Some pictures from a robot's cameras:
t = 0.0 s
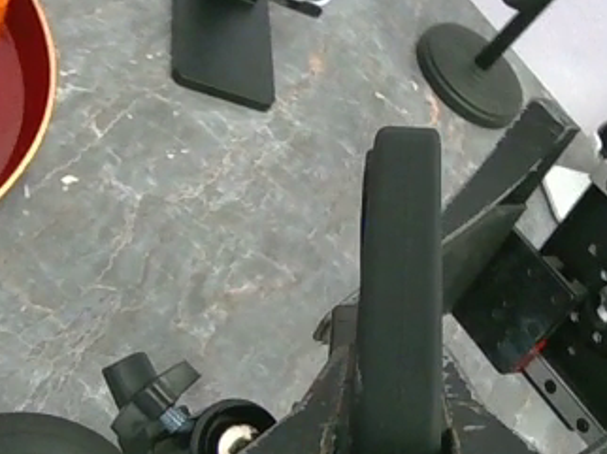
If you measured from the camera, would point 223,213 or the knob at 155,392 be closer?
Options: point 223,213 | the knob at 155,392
the knob at 155,392

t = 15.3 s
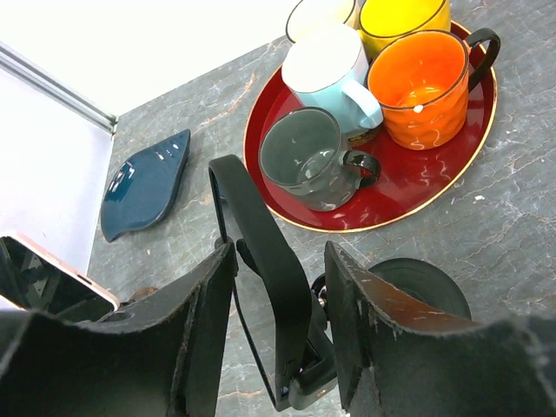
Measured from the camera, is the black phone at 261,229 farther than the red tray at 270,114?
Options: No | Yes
No

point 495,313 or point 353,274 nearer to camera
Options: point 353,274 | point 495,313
point 353,274

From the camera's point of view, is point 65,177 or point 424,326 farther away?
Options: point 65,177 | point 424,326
point 65,177

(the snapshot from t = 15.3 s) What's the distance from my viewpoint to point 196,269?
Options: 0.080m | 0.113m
0.113m

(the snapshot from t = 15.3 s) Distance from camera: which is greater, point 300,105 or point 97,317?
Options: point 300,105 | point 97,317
point 300,105

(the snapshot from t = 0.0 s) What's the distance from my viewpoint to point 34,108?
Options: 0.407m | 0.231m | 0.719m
0.407m

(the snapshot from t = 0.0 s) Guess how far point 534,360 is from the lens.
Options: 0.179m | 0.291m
0.291m

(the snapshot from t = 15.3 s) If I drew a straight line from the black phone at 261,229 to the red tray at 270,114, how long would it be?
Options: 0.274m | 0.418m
0.418m

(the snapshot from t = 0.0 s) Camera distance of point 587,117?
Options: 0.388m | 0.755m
0.755m

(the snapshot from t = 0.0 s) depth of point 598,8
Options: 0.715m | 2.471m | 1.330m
0.715m

